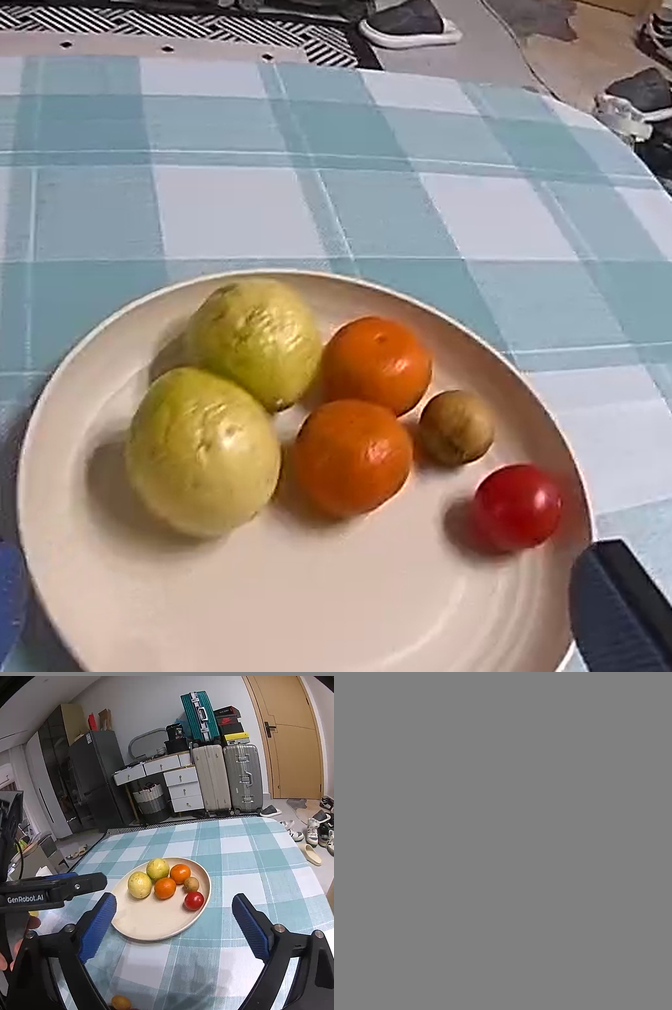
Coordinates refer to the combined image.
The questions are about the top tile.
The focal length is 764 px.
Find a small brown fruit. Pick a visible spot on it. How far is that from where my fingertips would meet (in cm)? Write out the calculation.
Where the fingertips would meet: at (298, 532), depth ≈ 13.1 cm
Small brown fruit: at (457, 425), depth ≈ 26.8 cm
Ahead = object depth - fingertip depth = 26.8 - 13.1 = 13.7 cm
Right of the fingertips ≈ 5.7 cm
Down from the fingertips ≈ -0.2 cm
Total distance = √(ahead² + right² + down²) = √(13.7² + 5.7² + (-0.2)²) = 14.8 cm
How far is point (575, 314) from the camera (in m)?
0.369
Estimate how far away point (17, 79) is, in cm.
41.2
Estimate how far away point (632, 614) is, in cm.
9.0
